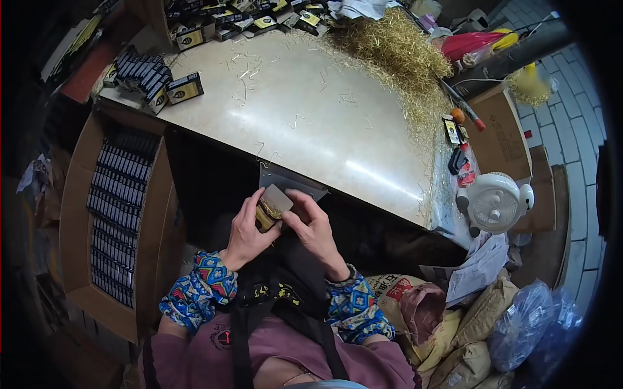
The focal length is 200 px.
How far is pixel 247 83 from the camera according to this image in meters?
0.376

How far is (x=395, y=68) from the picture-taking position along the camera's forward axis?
0.492m

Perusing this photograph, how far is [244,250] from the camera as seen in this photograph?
1.091ft

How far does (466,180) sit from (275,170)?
0.636 meters

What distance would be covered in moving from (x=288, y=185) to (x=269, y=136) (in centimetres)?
10.7

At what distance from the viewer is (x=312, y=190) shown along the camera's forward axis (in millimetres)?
417

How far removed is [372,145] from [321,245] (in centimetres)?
26.7

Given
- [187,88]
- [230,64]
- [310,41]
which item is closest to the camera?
[187,88]

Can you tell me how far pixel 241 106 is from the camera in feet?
1.209

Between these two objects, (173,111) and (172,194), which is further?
(172,194)

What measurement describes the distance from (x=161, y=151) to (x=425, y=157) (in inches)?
27.10

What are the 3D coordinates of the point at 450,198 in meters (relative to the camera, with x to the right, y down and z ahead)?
(0.464, 0.024, 0.524)

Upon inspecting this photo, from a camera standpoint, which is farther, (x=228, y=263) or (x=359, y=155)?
(x=359, y=155)

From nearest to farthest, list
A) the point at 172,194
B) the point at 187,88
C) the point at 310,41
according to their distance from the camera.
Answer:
the point at 187,88 < the point at 310,41 < the point at 172,194

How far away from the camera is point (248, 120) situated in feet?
1.211

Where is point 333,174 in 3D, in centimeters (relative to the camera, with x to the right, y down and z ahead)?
(5.3, -3.4, 40.9)

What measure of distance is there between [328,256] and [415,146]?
1.285 feet

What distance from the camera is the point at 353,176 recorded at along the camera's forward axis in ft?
1.388

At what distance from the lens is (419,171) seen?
487 mm

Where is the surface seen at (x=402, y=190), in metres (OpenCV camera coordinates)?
(0.236, 0.000, 0.459)

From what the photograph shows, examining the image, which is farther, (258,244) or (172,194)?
(172,194)

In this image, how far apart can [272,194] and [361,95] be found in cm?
33.9

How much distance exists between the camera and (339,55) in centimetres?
45.6
